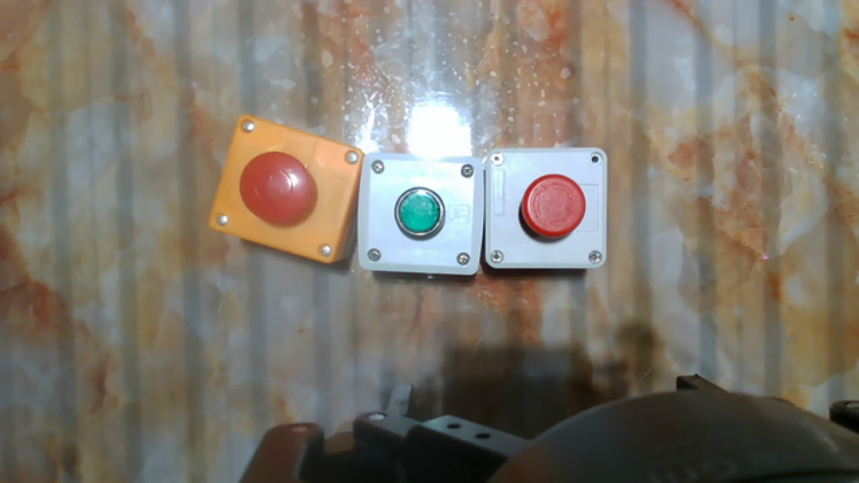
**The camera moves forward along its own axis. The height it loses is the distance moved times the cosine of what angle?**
1 degree

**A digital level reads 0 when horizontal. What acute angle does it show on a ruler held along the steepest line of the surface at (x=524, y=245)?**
4 degrees

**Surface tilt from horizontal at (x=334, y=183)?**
3 degrees

